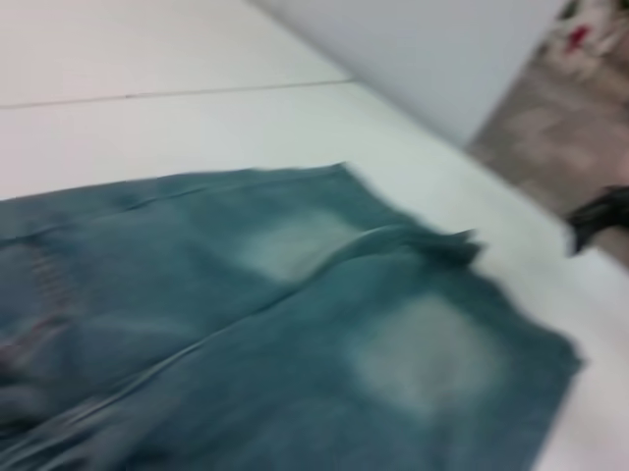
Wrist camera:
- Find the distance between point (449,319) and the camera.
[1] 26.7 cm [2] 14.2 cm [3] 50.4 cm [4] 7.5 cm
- [3] 50.4 cm
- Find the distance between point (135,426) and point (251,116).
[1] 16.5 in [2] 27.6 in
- [1] 16.5 in
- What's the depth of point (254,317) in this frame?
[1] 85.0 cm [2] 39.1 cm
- [2] 39.1 cm
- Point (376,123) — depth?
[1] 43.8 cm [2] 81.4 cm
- [2] 81.4 cm
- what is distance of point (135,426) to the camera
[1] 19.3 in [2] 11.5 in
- [2] 11.5 in
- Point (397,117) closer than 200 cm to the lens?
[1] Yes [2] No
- [1] Yes
